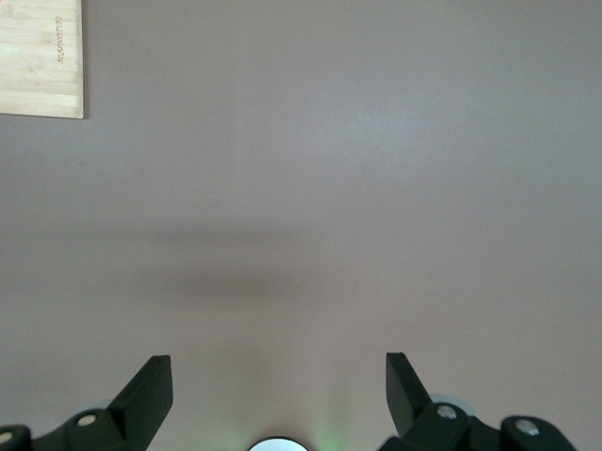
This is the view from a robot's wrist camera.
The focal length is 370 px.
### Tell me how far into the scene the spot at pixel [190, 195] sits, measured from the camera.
Around 63.5 cm.

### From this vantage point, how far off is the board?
Around 59.3 cm.

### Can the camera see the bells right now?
No.

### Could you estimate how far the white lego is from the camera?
Not in view.

